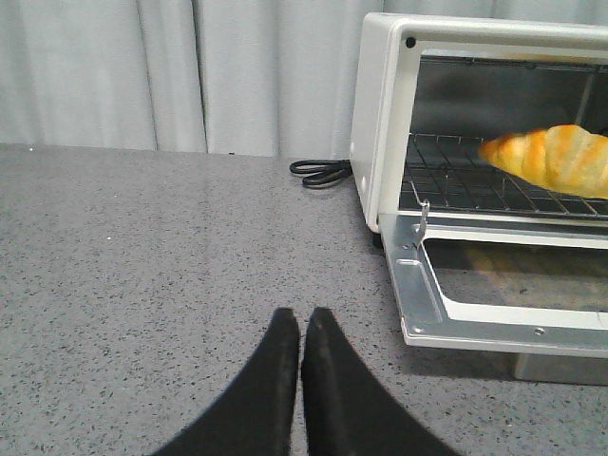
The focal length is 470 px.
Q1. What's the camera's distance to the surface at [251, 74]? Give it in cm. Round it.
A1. 65 cm.

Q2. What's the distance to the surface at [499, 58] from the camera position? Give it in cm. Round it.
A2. 37 cm.

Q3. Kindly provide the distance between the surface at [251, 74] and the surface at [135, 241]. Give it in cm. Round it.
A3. 31 cm.

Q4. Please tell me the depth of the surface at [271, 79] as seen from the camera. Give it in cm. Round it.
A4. 66 cm.

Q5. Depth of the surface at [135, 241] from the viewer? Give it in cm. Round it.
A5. 44 cm.

